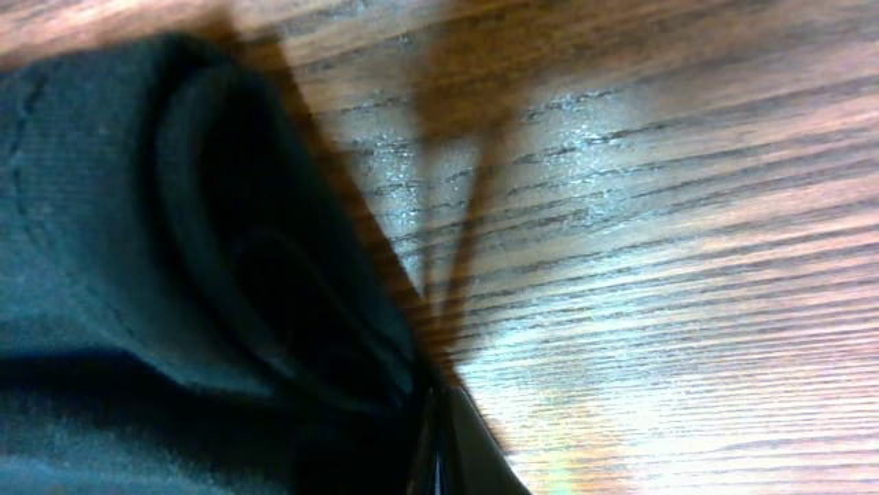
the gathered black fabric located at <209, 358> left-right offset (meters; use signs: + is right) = -0.035
